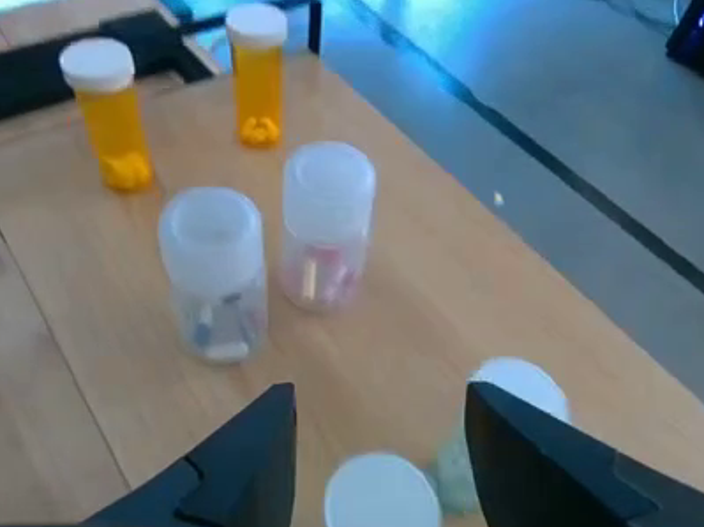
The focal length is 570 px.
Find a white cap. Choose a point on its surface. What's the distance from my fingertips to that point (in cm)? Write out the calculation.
Where the fingertips would meet: at (391, 405), depth: about 10.9 cm
White cap: at (96, 60), depth: about 21.8 cm
Forward = object depth - fingertip depth = 21.8 - 10.9 = 10.9 cm
Right of the fingertips: about -10.3 cm
Down from the fingertips: about -11.4 cm
Total distance = sqrt(forward^2 + right^2 + down^2) = sqrt(10.9^2 + (-10.3)^2 + (-11.4)^2) = 18.8 cm
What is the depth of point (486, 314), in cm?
24.0
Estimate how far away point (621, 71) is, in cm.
224.0
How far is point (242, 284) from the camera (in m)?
0.18
